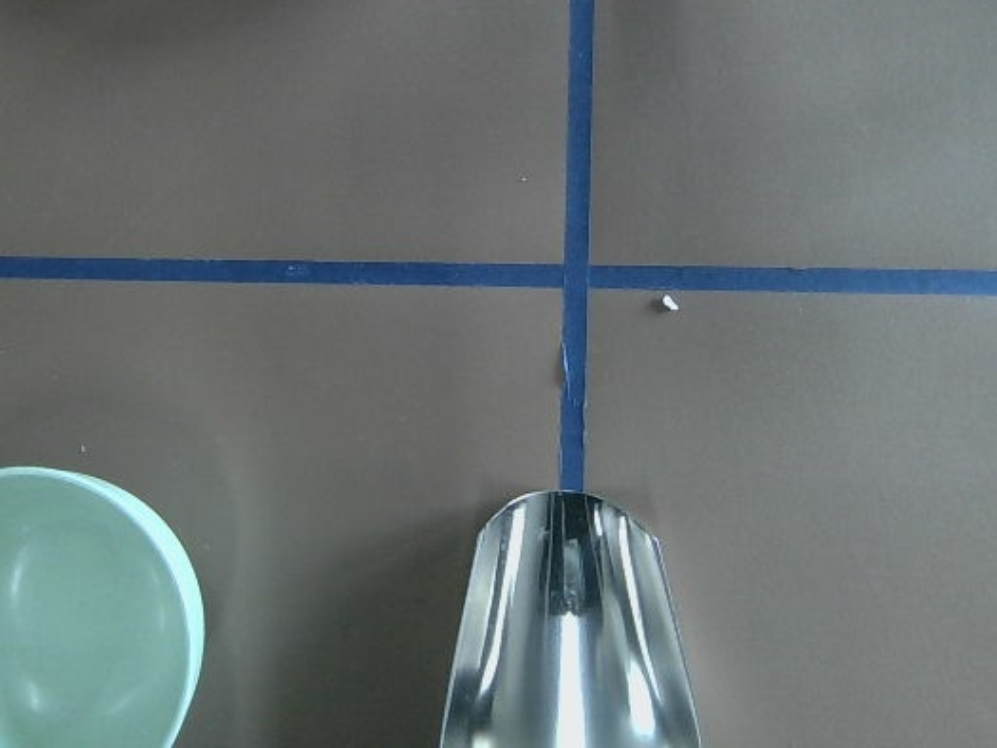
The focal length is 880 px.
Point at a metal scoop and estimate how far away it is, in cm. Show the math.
Pixel: (570, 648)
Endpoints: (462, 619), (675, 619)
Apparent size = 675 - 462 = 213 px
Physical size ~ 8.3 cm
Depth = focal length * physical size / apparent size = 880 * 8.3 / 213 = 34.3 cm
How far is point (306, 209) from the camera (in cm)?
38.6
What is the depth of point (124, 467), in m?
0.390
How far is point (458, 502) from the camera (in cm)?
37.1
